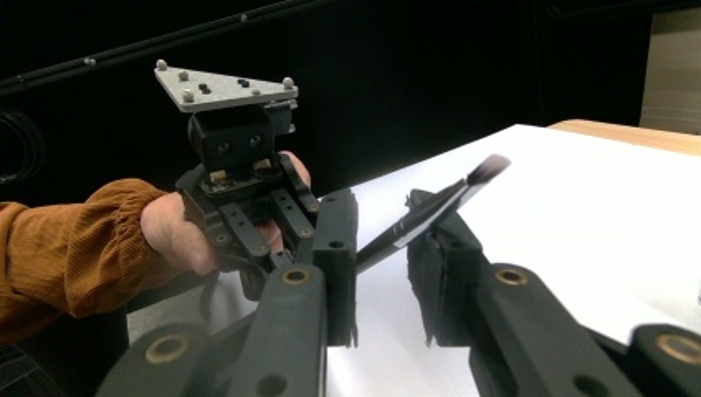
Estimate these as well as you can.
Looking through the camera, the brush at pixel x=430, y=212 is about 8cm away.
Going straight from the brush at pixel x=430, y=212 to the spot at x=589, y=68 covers 125cm.
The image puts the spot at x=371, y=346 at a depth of 26cm.
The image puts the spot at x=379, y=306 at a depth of 29cm.
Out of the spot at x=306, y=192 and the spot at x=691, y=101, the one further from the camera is the spot at x=691, y=101.
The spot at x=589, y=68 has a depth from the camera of 105cm.
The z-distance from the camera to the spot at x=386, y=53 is 90cm.
